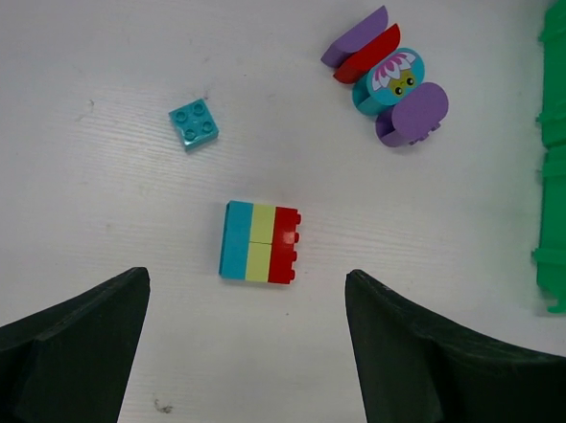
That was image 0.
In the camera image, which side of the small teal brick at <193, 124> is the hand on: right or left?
Right.
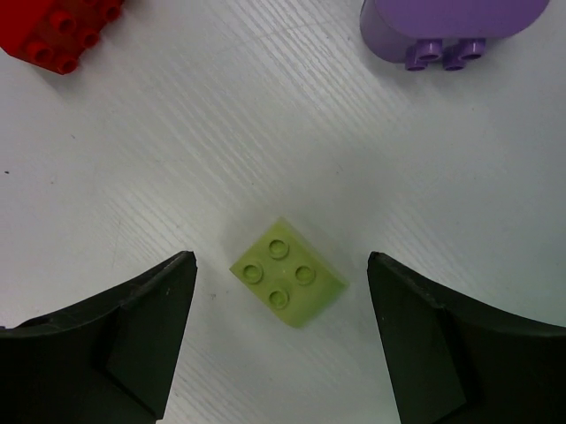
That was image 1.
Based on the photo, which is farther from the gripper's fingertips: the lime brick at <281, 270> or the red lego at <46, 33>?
The red lego.
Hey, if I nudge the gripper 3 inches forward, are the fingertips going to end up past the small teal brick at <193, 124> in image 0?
No.
